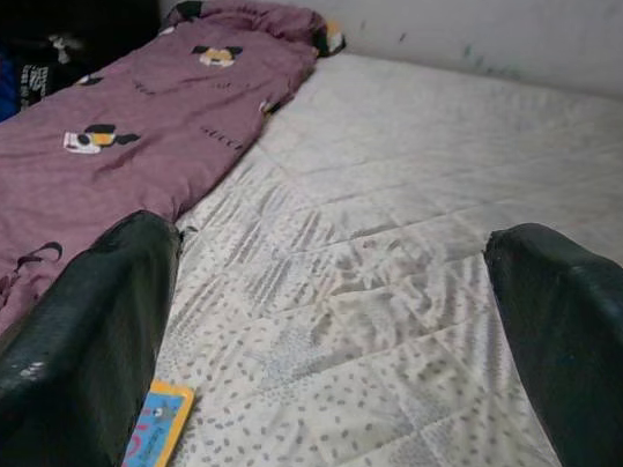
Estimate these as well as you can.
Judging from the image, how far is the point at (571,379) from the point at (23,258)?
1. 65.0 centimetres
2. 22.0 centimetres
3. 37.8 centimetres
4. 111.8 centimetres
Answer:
1
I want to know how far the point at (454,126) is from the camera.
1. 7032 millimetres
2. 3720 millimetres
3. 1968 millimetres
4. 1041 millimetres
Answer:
4
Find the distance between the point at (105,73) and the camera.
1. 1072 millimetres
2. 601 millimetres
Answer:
1
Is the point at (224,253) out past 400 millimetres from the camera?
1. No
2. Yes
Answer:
2
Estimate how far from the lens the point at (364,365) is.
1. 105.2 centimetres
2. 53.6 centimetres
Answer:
2
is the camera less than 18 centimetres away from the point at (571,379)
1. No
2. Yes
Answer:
2
